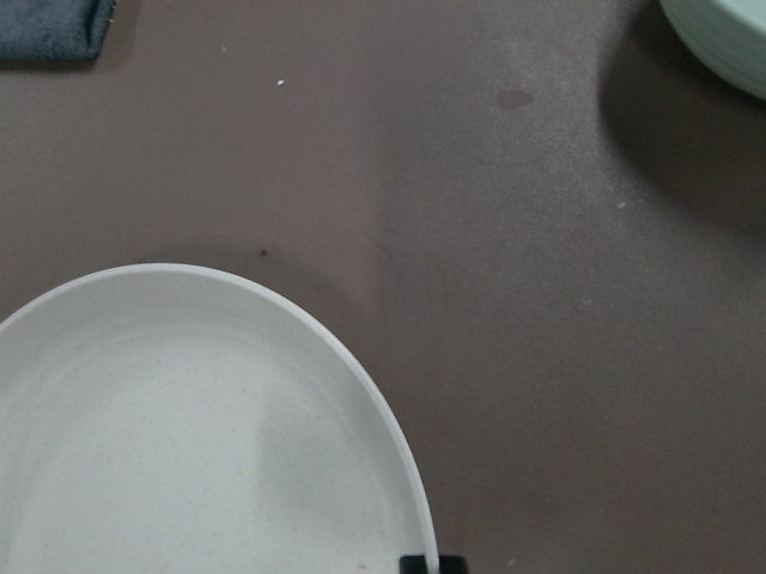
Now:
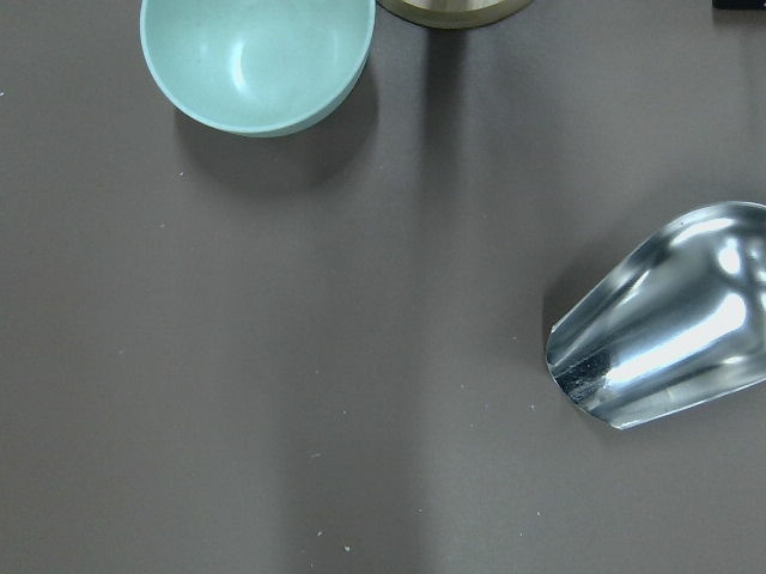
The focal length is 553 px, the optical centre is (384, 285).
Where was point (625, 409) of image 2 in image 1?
out of view
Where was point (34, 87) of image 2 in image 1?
[337, 72]
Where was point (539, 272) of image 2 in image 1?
out of view
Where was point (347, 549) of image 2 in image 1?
out of view
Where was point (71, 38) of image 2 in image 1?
out of view
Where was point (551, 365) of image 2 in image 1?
out of view
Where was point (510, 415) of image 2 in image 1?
out of view
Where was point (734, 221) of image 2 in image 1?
out of view
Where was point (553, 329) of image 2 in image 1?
out of view
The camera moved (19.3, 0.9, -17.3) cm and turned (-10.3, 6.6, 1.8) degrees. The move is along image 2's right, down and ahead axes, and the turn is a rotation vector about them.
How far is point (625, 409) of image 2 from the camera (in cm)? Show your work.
In image 1: out of view, so can't triangulate
Depth ≈ 31.1 cm
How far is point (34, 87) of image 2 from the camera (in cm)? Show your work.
In image 1: (337, 72)
Lens distortion: small
With the camera's turn undone = (337, 72) rotated by (10.3, -6.6, -1.8) degrees = (255, -55)
Shift in x = 255 − 34 = 221 px
Pixels from centre = 255 − 384 = -129 px
Depth = (focal length × move right − pixels from centre × move ahead) ÷ shift = (553 × 19.3 − (-129) × (-17.3)) ÷ 221 = (10672.9 − 2231.7) ÷ 221 = 8441.2 ÷ 221 = 38.2 cm
